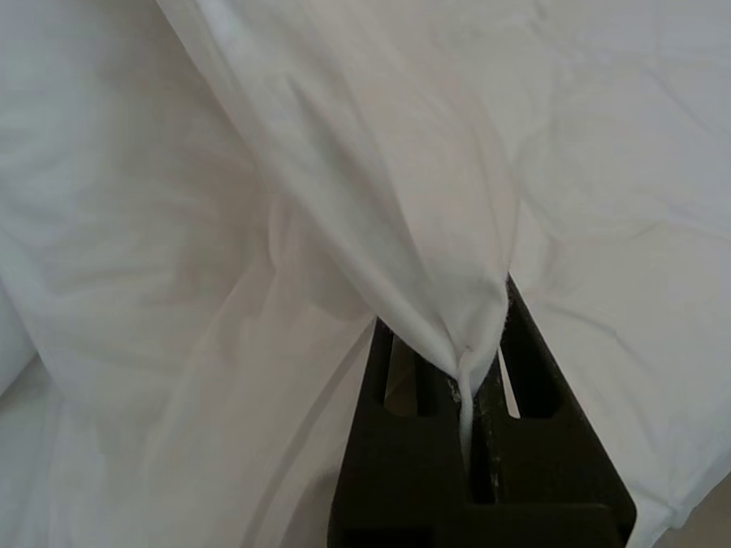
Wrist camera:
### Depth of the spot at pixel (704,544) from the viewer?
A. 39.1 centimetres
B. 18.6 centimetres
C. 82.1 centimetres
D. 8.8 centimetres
C

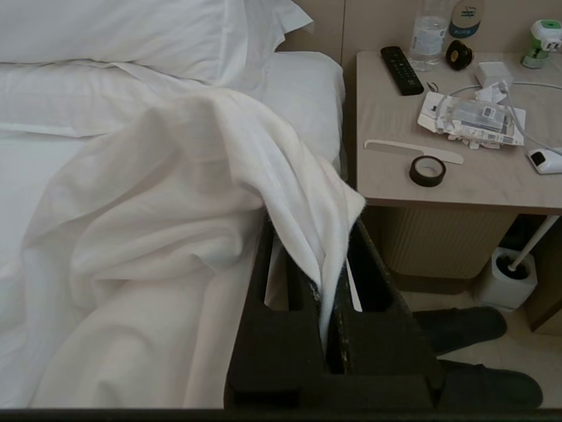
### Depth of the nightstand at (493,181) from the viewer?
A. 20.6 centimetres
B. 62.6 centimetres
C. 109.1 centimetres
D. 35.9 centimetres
B

